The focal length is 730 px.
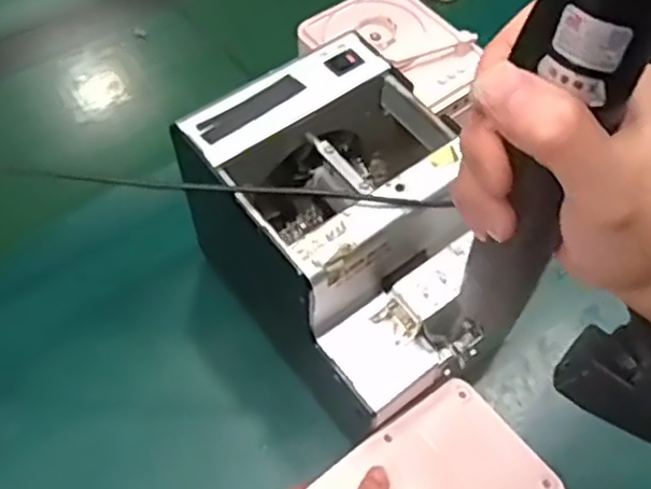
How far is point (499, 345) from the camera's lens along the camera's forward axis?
1.629ft

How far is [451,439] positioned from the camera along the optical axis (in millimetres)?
407

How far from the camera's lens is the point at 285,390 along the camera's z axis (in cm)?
47.4

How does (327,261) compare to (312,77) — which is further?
(312,77)

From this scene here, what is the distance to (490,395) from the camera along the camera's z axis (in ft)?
1.548

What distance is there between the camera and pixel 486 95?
0.227 m

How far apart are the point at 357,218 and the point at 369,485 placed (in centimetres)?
13.7

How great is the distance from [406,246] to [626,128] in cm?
21.4

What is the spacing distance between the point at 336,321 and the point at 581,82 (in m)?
0.225

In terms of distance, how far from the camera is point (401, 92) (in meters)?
0.419

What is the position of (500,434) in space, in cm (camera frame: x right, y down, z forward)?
(10.1, 10.9, 41.4)

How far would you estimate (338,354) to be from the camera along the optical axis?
40.2 centimetres

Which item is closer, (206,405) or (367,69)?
(367,69)

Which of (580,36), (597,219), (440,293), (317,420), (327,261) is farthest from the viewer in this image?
(317,420)

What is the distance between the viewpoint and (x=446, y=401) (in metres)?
0.422

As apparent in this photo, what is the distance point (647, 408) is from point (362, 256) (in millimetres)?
150

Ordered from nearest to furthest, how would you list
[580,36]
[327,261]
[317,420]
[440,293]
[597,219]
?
[580,36], [597,219], [327,261], [440,293], [317,420]

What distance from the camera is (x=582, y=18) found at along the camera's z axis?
0.204 m

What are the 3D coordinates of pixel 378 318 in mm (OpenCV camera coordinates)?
(31, 41, 412)

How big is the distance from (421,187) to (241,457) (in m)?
0.206

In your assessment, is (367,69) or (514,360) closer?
(367,69)

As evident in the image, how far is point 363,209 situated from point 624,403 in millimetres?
154

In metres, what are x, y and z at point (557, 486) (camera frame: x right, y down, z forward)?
(0.129, 0.134, 0.398)
